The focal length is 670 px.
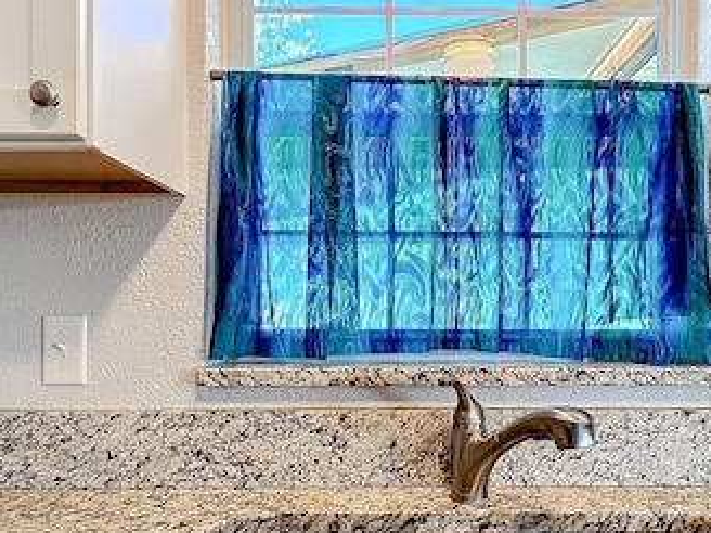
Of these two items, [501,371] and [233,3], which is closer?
[501,371]

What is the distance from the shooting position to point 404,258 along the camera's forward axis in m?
1.17

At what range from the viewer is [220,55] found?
4.20 feet

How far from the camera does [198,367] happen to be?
113 centimetres

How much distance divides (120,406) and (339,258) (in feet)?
1.42

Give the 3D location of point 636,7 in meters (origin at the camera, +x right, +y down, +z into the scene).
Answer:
(0.55, -0.50, 1.29)

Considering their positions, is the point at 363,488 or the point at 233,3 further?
the point at 233,3

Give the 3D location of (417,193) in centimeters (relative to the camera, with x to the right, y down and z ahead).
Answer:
(11, -12, 118)

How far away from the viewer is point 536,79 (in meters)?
1.20

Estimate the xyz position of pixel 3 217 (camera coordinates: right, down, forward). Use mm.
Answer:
(-569, -75, 1155)

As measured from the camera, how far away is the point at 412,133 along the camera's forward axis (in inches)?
46.7

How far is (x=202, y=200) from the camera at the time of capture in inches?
45.8

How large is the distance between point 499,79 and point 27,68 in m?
0.73

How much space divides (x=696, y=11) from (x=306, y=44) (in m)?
0.74

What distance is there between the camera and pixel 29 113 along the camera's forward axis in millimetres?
813

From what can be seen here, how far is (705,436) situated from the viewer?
1035 millimetres

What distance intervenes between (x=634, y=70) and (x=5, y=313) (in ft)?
3.96

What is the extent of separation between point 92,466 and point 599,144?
101cm

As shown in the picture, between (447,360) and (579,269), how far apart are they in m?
0.28

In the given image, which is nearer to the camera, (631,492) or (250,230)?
(631,492)

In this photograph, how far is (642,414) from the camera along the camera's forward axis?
41.3 inches
